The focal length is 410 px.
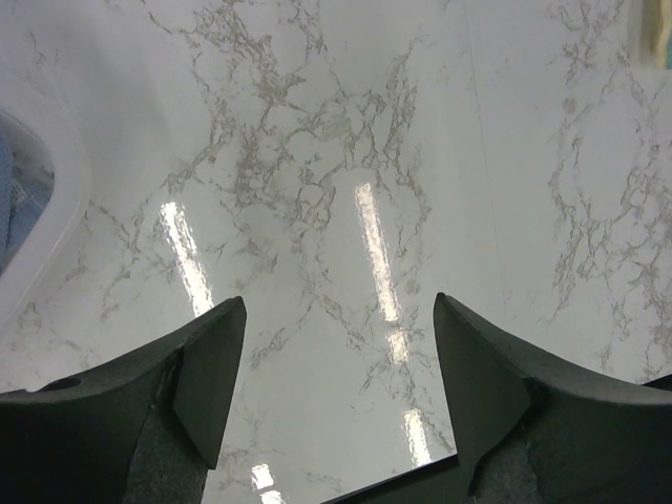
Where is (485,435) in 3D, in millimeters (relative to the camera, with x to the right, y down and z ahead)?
(34, 43, 96)

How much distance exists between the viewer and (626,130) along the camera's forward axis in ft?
1.134

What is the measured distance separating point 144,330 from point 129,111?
149 mm

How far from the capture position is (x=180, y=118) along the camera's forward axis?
270 mm

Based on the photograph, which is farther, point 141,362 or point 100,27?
point 100,27

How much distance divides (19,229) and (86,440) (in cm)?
23.7

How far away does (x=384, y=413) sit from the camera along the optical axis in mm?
348

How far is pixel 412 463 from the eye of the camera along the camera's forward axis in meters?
0.365

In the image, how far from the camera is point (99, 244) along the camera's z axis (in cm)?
27.4

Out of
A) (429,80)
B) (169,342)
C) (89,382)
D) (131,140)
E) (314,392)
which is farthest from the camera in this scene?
(314,392)

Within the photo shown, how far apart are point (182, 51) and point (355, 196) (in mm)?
149

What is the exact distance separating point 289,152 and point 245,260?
0.083 m

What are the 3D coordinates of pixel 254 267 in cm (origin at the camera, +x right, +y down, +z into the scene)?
(-6.4, 1.0, 30.0)

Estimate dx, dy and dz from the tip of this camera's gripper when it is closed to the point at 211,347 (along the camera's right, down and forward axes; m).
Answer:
(-0.033, 0.006, -0.039)

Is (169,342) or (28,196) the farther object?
(28,196)

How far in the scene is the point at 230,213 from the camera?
0.948ft

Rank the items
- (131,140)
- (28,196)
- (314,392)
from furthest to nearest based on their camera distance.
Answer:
(314,392) → (131,140) → (28,196)

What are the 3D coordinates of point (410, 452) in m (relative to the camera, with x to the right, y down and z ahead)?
(0.060, 0.176, 0.362)

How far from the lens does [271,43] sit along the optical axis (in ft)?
0.896

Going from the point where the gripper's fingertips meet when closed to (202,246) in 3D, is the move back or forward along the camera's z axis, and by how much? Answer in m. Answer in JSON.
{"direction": "forward", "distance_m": 0.140}

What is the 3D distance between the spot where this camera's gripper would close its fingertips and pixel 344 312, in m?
0.175

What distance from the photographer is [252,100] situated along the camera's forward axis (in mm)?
278

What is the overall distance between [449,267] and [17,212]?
0.295 m

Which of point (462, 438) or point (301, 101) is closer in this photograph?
point (462, 438)

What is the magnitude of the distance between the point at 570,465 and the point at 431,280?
27.4 cm

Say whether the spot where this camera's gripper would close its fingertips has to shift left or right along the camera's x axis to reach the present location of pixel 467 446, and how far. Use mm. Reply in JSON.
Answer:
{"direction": "right", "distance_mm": 36}

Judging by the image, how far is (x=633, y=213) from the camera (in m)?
0.364
